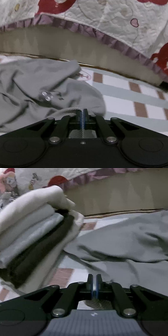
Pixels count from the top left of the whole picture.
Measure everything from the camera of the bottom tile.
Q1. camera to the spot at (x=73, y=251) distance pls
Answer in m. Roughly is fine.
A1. Approx. 0.37 metres

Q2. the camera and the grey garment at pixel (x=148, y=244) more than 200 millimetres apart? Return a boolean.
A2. True

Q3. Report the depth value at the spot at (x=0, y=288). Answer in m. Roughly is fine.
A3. Approx. 0.40 metres

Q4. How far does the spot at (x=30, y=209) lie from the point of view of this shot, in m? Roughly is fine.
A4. Approx. 0.29 metres

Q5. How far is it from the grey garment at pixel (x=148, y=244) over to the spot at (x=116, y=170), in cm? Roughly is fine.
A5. Approx. 32 centimetres

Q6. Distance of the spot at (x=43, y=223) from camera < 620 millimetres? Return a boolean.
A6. True

